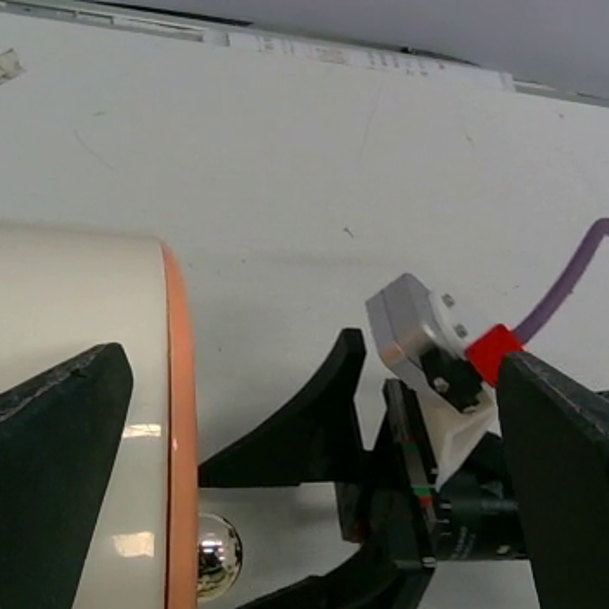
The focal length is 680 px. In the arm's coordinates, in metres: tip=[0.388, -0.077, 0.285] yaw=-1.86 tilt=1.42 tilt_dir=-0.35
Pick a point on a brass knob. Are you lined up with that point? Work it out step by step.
Brass knob: at (220, 545)
Spot straight below the gripper: (127, 548)
Gap right in the picture: about -0.003 m
Gap up in the picture: about -0.030 m
Picture right, in the arm's axes = (cos(yaw), sin(yaw)) = (cos(-1.86), sin(-1.86)) = (-0.285, -0.958)
Picture up, in the arm's axes = (-sin(yaw), cos(yaw)) = (0.958, -0.285)
Move = gap right * picture right + gap up * picture up = -0.003 * (-0.285, -0.958) + (-0.030) * (0.958, -0.285) = (-0.028, 0.011) m
New position = tip + move = (0.388, -0.077) + (-0.028, 0.011) = (0.360, -0.066) m
Length of the move = sqrt((-0.028)^2 + 0.011^2) = 0.030 m
Lined up (within 0.02 m)? 0.030 >= 0.02, so no
